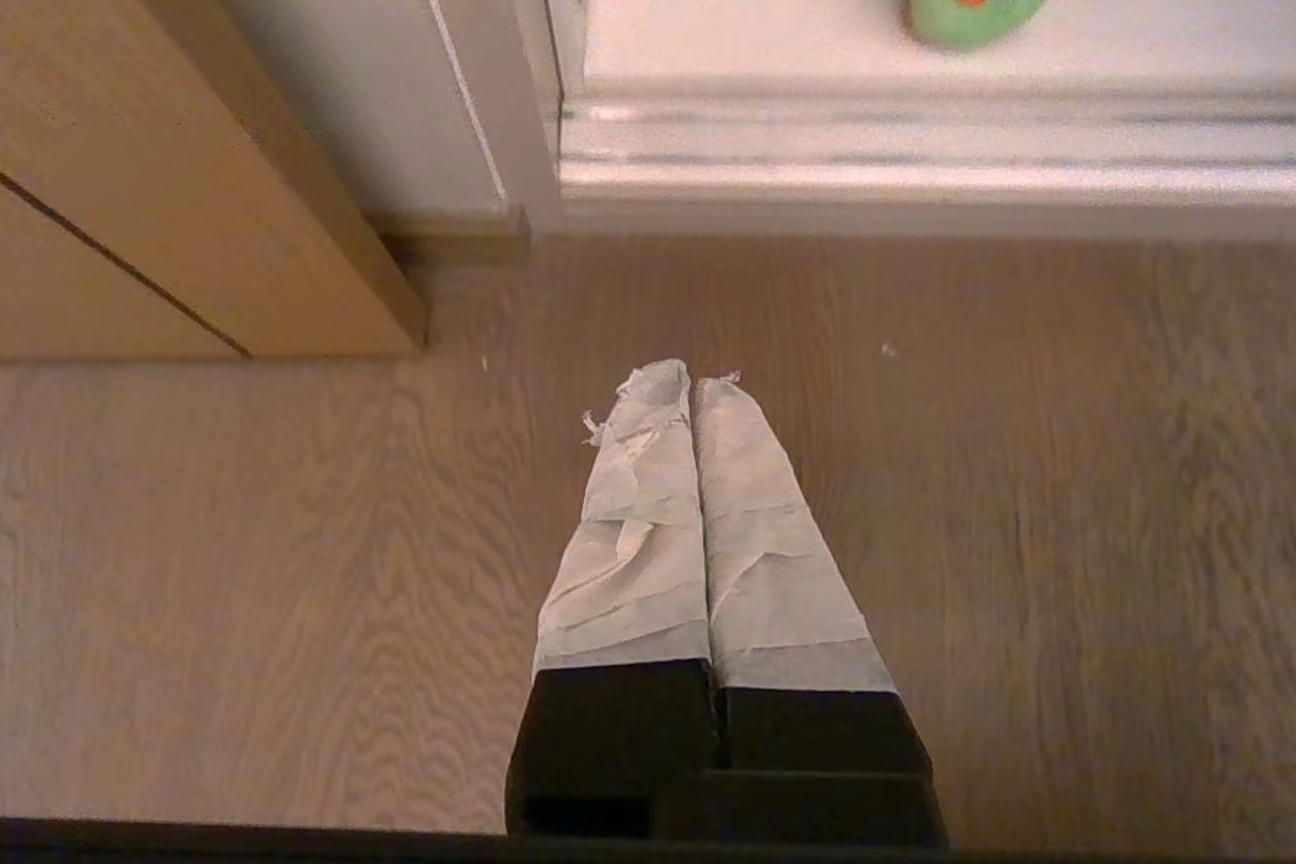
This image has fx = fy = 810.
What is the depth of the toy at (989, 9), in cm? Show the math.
Real span ≈ 9.8 cm
Edges: (910, 9), (1038, 9)
Apparent span = 1038 - 910 = 128 px
Depth = focal length * real span / apparent span = 810 * 9.8 / 128 = 62.0 cm
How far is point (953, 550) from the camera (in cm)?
63.2
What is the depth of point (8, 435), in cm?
69.8
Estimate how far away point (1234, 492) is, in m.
0.632
